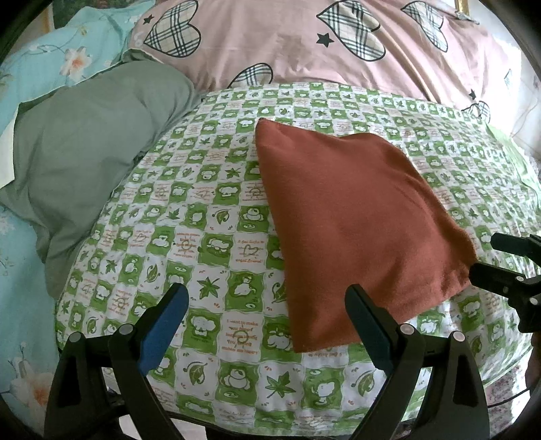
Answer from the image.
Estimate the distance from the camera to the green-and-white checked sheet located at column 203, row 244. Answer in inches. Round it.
10 inches
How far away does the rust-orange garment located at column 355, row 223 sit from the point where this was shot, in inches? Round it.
8 inches
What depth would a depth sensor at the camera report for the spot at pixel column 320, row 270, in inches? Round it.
7 inches
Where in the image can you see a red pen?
I can't tell, because I don't see any red pen.
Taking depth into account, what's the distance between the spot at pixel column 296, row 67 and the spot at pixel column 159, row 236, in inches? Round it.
21 inches
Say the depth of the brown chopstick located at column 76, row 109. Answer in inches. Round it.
I don't see any brown chopstick in this image.
